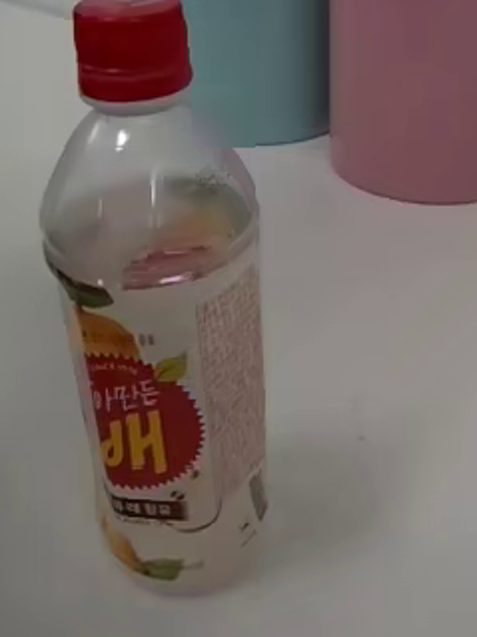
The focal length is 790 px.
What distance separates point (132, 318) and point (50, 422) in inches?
6.75

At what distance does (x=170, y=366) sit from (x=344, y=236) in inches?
11.81

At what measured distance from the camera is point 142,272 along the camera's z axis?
0.219 m

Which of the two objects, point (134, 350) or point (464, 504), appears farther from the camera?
point (464, 504)

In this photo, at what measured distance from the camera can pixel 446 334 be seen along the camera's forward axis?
425 mm

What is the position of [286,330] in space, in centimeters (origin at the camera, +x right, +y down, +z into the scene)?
(2.6, 0.6, 43.4)

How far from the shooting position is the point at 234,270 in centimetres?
23.2

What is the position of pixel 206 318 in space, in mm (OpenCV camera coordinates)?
(-9, 0, 231)

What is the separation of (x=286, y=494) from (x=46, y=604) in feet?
0.349

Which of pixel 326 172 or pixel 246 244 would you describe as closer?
pixel 246 244

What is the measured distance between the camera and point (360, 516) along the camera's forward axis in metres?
0.328

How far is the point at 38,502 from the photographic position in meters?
0.339

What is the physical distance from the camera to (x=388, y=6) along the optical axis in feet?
1.584

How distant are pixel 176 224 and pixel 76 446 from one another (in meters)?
0.181

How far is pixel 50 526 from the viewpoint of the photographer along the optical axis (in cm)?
32.8

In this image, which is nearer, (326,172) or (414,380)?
(414,380)

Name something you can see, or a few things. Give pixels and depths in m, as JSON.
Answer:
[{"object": "bottle", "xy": [156, 308], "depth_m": 0.224}]

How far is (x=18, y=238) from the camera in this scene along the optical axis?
1.732ft
